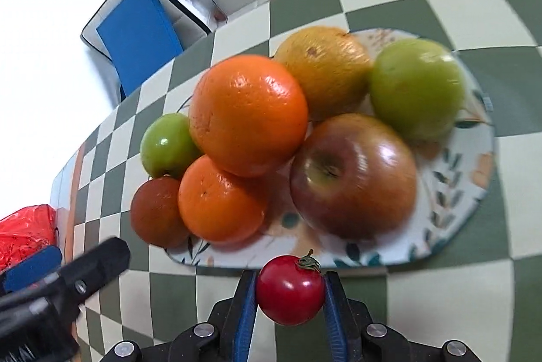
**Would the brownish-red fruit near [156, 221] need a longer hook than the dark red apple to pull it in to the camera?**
Yes.

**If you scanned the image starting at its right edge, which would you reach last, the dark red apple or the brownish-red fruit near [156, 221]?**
The brownish-red fruit.

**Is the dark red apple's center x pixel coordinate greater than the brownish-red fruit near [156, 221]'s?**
Yes.

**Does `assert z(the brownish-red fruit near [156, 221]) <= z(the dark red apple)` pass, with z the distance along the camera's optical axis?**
No.

